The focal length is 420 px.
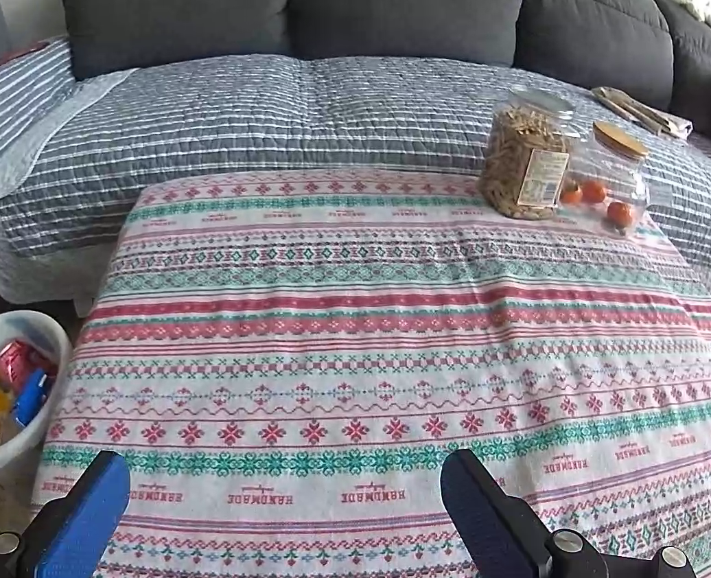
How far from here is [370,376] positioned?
312mm

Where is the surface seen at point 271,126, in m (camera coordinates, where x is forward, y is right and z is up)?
(0.538, -0.106, 0.222)

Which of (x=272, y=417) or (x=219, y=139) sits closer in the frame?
(x=272, y=417)

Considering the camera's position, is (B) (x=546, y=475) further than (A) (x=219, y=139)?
No

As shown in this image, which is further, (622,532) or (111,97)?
(111,97)

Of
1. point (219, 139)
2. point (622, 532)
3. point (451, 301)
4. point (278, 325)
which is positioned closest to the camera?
point (622, 532)

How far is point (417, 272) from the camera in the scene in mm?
406

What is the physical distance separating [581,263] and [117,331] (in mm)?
486

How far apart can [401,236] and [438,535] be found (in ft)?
0.985

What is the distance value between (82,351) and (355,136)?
42.3 centimetres

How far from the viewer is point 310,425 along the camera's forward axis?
278 millimetres

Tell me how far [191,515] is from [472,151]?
543 millimetres

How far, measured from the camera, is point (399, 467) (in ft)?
0.852

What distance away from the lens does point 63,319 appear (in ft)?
2.424

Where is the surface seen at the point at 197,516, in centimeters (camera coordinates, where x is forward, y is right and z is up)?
(21.9, -9.4, -13.9)

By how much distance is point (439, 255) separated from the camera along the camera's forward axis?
1.407 feet

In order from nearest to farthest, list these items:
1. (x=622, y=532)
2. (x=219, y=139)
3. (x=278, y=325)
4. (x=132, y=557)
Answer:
(x=132, y=557) → (x=622, y=532) → (x=278, y=325) → (x=219, y=139)

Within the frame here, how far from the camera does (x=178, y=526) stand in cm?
21.2

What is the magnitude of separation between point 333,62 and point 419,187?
51.7 cm

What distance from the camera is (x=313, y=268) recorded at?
1.309 feet

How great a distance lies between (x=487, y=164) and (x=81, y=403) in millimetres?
512

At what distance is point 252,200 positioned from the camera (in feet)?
1.550

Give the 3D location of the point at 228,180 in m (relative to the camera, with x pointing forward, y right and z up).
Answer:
(0.488, -0.150, 0.134)
